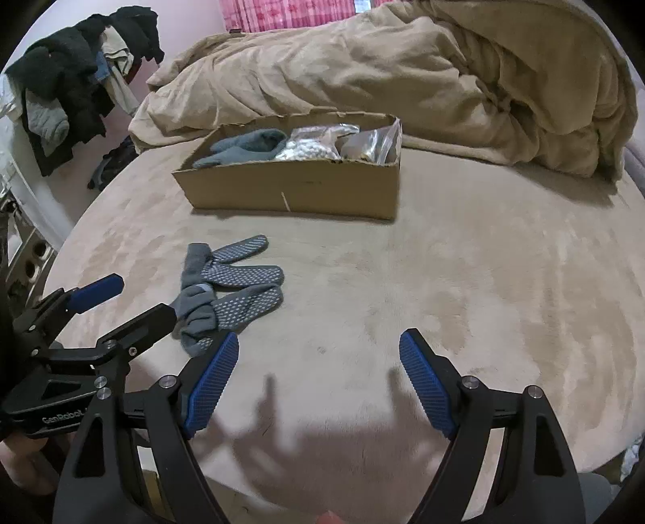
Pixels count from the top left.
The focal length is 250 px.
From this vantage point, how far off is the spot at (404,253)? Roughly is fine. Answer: 8 in
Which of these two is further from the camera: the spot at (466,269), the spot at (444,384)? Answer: the spot at (466,269)
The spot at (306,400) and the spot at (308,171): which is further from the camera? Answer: the spot at (308,171)
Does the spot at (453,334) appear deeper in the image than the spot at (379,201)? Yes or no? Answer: no
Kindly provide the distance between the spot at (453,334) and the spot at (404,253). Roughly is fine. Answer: 3 in
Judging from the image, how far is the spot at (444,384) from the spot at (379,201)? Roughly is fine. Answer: 7 in
